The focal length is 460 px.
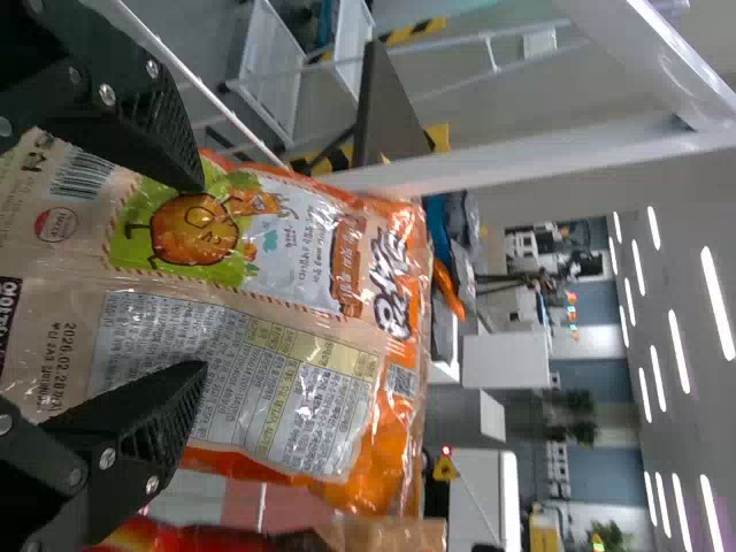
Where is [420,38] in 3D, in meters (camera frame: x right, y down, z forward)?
(0.213, -1.064, 2.036)

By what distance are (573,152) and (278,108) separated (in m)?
1.988

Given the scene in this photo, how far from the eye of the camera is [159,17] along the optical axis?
5.082ft

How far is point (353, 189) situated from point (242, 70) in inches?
70.55

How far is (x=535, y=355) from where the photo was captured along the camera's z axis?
4.619m

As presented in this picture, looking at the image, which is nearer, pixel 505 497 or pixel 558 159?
pixel 558 159

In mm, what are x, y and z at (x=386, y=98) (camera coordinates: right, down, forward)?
(40, -509, 1312)

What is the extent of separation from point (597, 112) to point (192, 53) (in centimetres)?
150.6

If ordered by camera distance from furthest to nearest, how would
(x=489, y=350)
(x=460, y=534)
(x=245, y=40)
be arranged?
(x=489, y=350) → (x=460, y=534) → (x=245, y=40)

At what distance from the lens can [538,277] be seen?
2137mm

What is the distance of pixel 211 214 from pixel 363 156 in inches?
38.24

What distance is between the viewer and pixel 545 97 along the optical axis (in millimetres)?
1677

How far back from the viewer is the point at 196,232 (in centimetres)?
15.2

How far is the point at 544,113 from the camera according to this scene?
169.4 cm

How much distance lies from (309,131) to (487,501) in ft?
7.934

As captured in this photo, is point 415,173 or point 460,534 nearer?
point 415,173

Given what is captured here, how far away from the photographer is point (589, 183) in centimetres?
191.7

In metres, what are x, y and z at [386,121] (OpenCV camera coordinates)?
(0.039, -0.430, 1.279)

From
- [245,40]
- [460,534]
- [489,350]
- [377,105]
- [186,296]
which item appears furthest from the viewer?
[489,350]

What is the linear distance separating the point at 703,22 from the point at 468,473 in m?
2.613

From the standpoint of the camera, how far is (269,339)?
155 millimetres

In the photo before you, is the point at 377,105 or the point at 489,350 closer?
the point at 377,105

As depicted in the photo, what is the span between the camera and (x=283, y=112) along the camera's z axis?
2.047 meters
